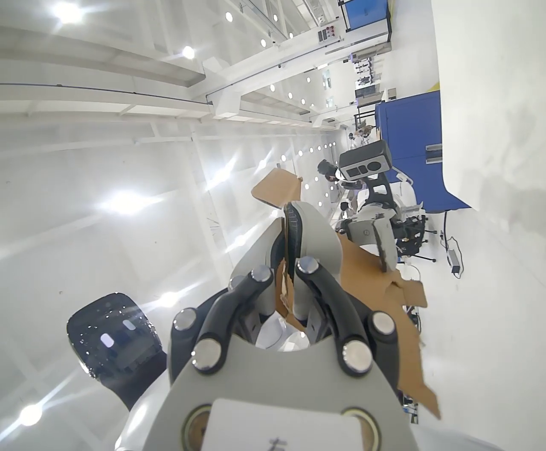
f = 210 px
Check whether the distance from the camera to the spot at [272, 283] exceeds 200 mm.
Nope.
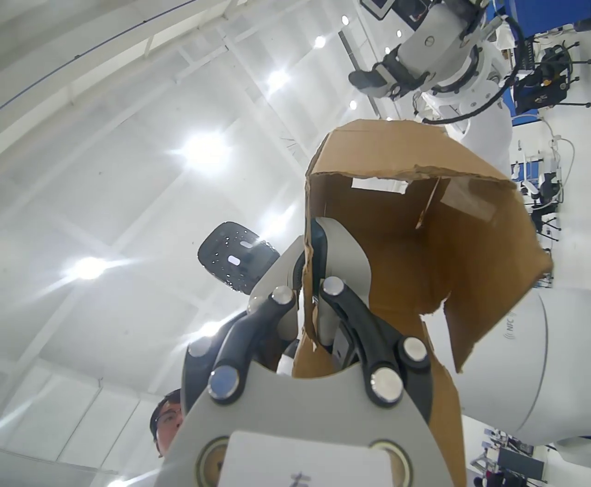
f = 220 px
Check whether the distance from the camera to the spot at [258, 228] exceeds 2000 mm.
Yep.
